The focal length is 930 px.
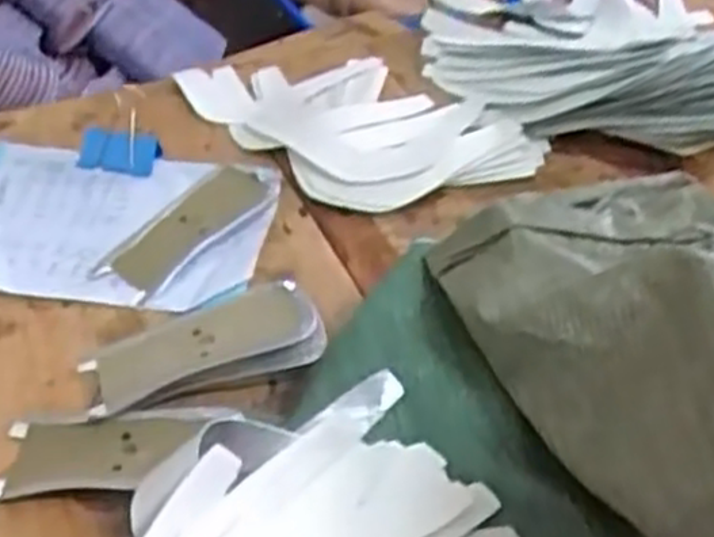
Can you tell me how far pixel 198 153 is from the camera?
2.089ft

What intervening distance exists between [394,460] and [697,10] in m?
0.540

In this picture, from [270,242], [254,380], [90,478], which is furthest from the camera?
[270,242]

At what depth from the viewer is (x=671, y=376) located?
0.341 meters

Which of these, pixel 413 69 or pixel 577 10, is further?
pixel 577 10

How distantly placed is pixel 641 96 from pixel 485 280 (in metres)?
0.244

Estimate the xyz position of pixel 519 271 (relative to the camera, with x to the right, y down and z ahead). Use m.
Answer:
(0.074, 0.001, 0.428)

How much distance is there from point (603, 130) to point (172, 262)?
0.990ft

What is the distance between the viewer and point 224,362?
0.451m

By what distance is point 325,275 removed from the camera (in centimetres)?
54.0

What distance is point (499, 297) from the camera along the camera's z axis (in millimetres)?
428

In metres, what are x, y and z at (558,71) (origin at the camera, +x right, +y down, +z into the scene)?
(0.148, -0.145, 0.682)

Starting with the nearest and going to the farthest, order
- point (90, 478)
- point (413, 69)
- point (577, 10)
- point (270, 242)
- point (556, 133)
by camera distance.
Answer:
point (90, 478) < point (270, 242) < point (556, 133) < point (413, 69) < point (577, 10)

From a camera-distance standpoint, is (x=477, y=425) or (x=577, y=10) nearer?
(x=477, y=425)

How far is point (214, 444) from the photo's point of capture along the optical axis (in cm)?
39.3

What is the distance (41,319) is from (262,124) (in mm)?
226

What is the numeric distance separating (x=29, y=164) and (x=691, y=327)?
44.0 cm

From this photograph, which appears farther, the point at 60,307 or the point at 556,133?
the point at 556,133

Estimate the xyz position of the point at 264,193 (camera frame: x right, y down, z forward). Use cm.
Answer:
(-5.6, -4.6, 56.6)

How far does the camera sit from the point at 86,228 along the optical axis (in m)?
0.569

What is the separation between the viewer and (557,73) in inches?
26.76

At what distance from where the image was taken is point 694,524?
0.302 meters

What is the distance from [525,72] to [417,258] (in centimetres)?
26.9
